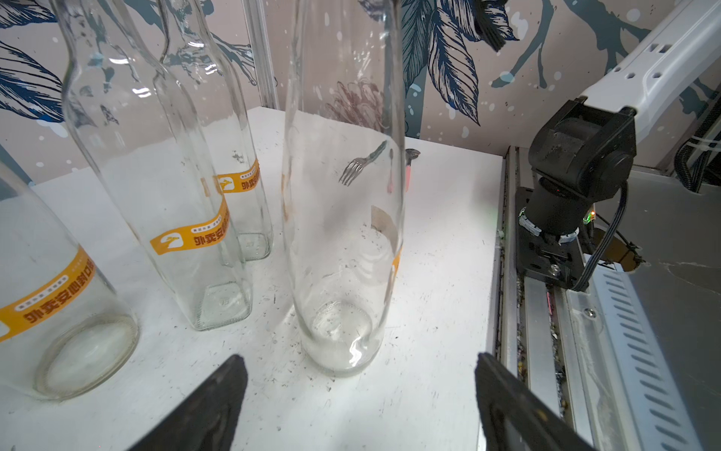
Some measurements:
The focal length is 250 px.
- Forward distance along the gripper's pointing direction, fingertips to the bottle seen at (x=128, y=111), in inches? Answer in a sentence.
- It's 3.2 inches.
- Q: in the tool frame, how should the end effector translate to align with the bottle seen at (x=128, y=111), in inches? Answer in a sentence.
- Move 4.8 inches left and 3.0 inches up.
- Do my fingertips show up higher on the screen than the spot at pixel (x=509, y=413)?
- Yes.
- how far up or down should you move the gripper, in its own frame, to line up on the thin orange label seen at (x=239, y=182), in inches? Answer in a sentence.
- You need 0.3 inches up.
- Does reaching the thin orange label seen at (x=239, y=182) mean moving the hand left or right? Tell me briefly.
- Hmm, left.
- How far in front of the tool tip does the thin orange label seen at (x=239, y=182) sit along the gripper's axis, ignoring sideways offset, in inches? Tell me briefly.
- 6.8 inches ahead.
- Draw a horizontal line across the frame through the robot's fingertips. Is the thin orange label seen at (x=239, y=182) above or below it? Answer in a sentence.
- In the frame, the thin orange label seen at (x=239, y=182) is above the robot's fingertips.
